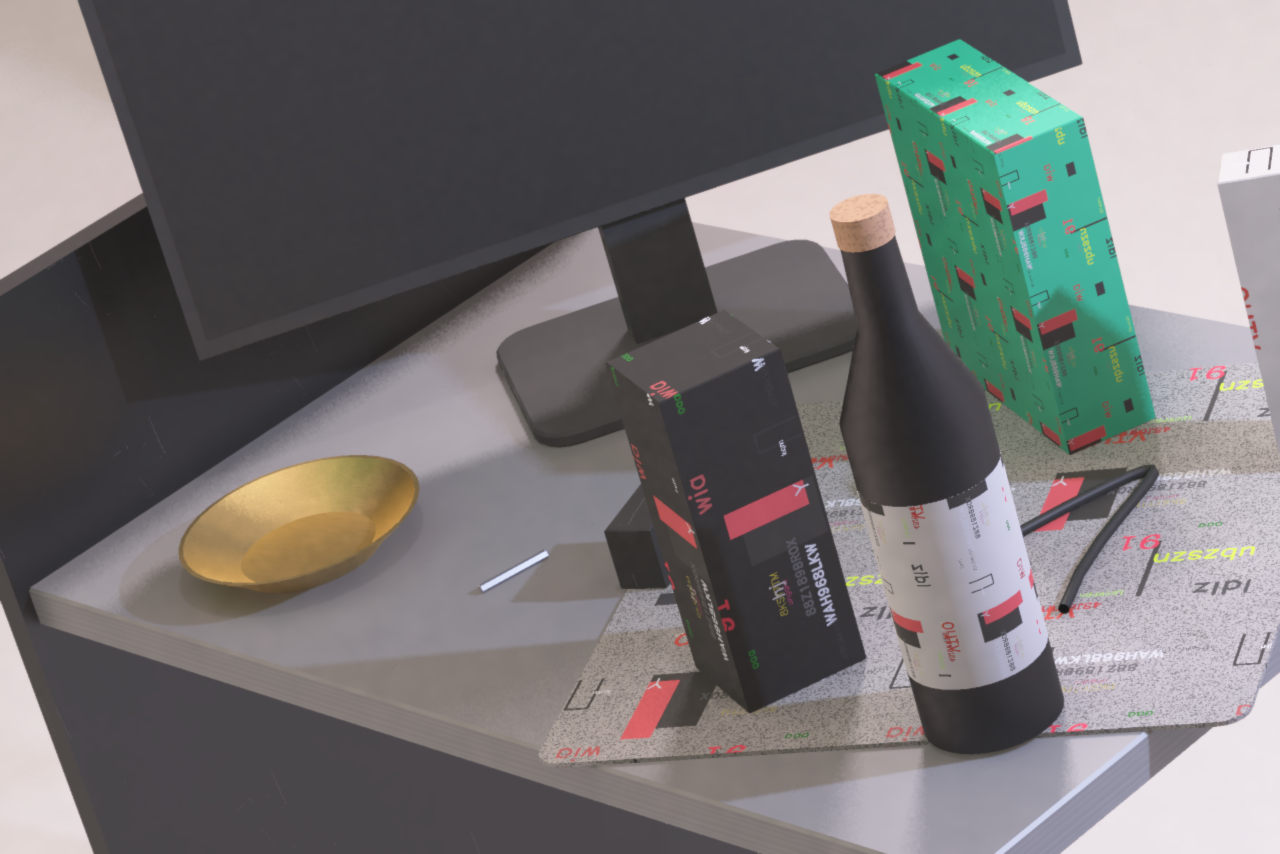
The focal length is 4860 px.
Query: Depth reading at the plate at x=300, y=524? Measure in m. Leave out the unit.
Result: 2.96
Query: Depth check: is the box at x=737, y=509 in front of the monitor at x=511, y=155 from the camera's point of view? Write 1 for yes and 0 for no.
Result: 1
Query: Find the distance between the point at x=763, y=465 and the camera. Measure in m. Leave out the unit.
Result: 2.57
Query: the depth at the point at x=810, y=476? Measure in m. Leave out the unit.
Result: 2.58
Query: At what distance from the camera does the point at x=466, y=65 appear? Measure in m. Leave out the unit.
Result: 2.94
